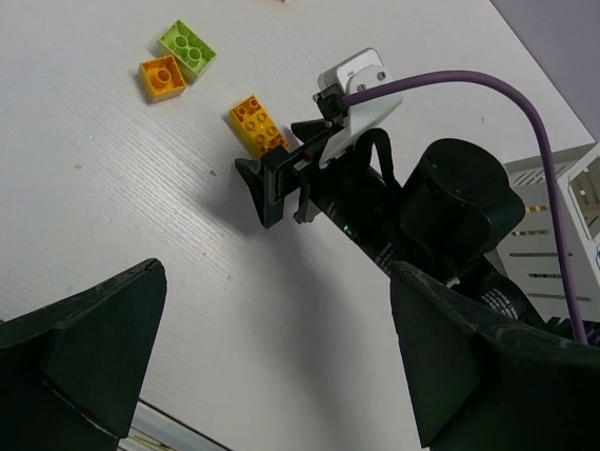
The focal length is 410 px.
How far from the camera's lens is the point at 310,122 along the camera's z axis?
416 millimetres

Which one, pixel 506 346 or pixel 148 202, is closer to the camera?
pixel 506 346

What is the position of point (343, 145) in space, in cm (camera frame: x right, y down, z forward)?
(3.2, -5.8, 30.3)

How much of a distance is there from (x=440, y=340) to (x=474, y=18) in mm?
643

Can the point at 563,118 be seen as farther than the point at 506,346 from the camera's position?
Yes

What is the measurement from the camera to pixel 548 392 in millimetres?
59

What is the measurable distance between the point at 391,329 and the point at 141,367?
410 millimetres

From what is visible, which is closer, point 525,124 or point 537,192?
point 537,192

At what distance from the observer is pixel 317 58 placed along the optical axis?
1.561 feet

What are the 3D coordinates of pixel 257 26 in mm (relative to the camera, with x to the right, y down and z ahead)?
(-46, -215, 443)

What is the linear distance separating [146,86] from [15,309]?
220 millimetres

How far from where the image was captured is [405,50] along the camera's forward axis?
53.9 cm

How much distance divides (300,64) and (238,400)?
0.365 metres

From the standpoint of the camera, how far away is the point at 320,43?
47.9 centimetres

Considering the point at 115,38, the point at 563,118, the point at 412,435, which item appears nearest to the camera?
the point at 115,38

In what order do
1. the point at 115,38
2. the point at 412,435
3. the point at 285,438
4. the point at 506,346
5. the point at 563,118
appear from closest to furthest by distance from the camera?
the point at 506,346 < the point at 115,38 < the point at 285,438 < the point at 412,435 < the point at 563,118

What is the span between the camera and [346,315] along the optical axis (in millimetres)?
470

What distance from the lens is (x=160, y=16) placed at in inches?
15.63

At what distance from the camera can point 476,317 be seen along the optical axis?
0.303 ft

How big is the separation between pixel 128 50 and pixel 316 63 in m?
0.204

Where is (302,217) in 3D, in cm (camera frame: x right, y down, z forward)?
(0.2, -0.7, 37.4)

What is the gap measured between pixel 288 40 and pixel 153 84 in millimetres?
167

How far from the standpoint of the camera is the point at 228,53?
42.6 centimetres
